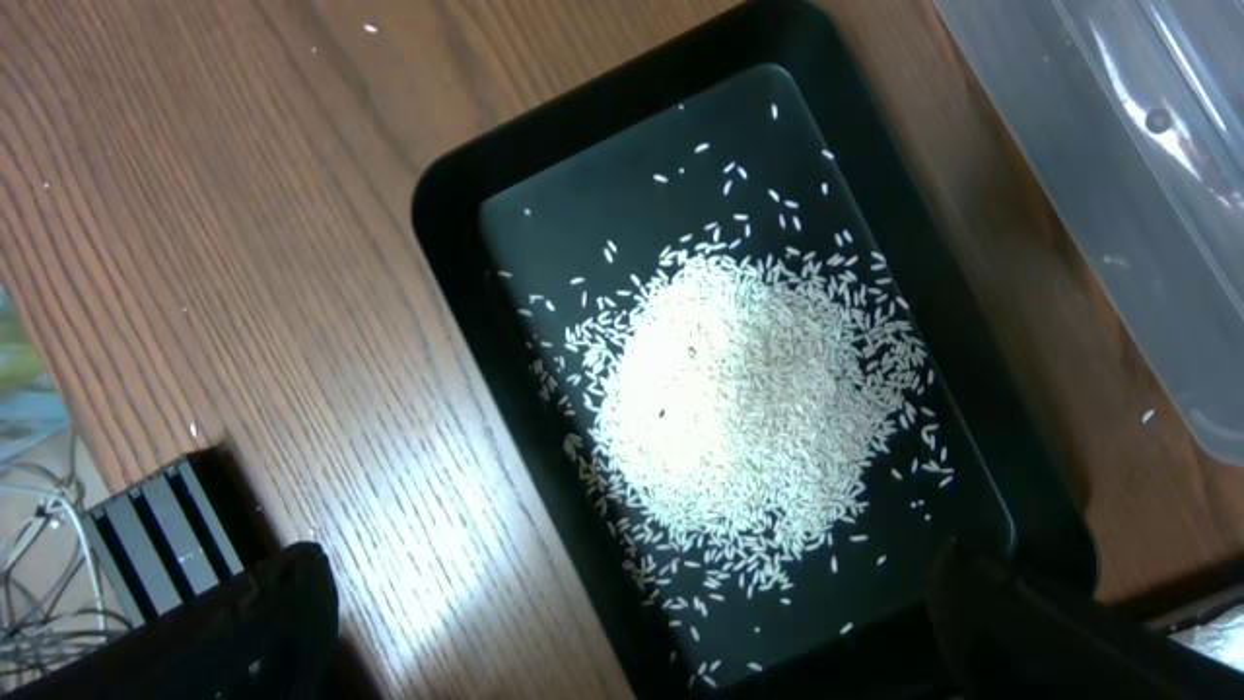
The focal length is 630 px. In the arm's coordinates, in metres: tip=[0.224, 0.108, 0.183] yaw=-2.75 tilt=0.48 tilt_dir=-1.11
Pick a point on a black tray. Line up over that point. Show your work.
Black tray: at (541, 191)
Going straight down, the gripper lands at: (639, 435)
Error right in the image ≈ -0.046 m
Error up in the image ≈ 0.110 m
Image right, in the arm's axes = (cos(yaw), sin(yaw)) = (cos(-2.75), sin(-2.75)) = (-0.924, -0.382)
Image up, in the arm's axes = (-sin(yaw), cos(yaw)) = (0.382, -0.924)
Move = error right × image right + error up × image up = -0.046 × (-0.924, -0.382) + 0.110 × (0.382, -0.924) = (0.085, -0.084) m
Goal = tip + move = (0.224, 0.108) + (0.085, -0.084) = (0.309, 0.024) m
Length of the move = √(0.085² + (-0.084)²) = 0.120 m
Lined up already (within 0.02 m)? 0.120 ≥ 0.02, so no
